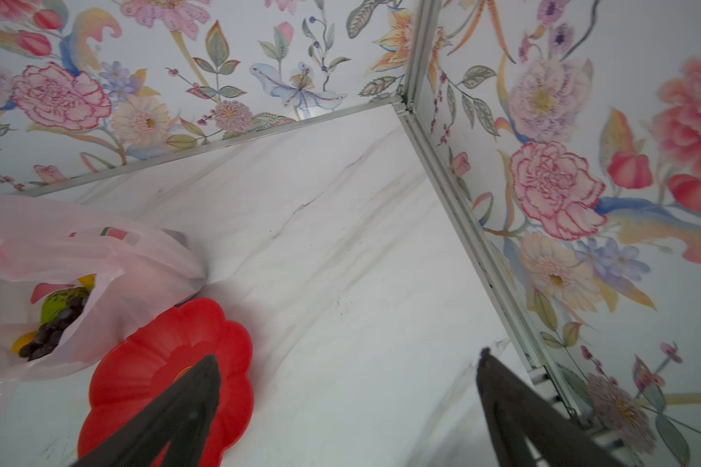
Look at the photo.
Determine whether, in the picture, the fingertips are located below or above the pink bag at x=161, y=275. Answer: below
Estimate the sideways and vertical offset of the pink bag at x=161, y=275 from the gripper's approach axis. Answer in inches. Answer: left 10.0 inches, then down 5.6 inches
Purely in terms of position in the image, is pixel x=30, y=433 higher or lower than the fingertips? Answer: lower
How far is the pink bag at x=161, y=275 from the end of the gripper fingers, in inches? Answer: 14.7 inches
